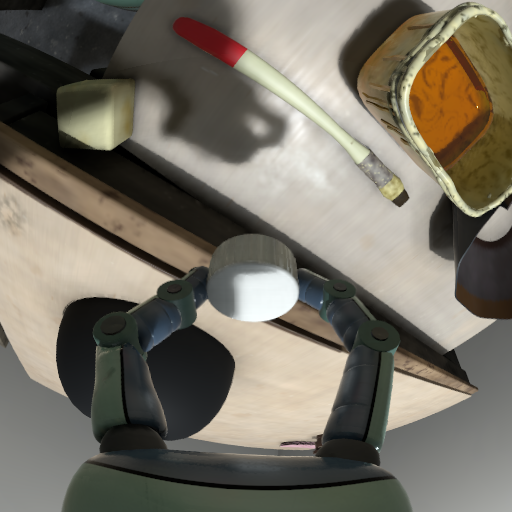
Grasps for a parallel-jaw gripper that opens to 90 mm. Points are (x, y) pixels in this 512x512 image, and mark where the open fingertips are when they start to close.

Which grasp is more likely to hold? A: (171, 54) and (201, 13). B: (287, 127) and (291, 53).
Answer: B

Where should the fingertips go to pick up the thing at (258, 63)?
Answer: [[297, 130], [330, 93]]

